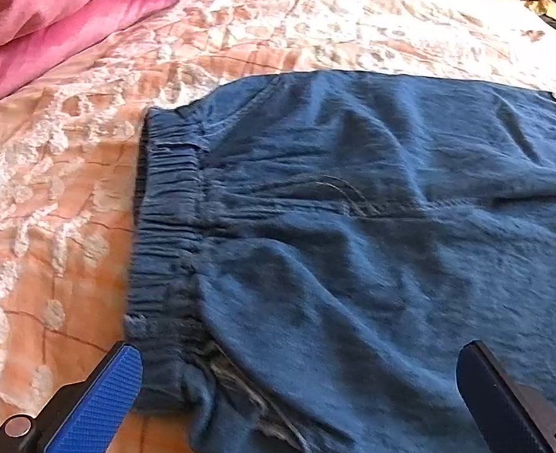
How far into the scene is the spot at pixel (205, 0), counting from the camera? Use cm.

roughly 55.6 centimeters

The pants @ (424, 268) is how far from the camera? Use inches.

roughly 8.0 inches

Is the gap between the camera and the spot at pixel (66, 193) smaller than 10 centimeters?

no

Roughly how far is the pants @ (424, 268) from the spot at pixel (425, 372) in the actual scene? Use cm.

roughly 6.0 centimeters

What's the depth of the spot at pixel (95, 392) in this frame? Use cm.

roughly 8.0 centimeters

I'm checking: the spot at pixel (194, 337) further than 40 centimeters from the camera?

no

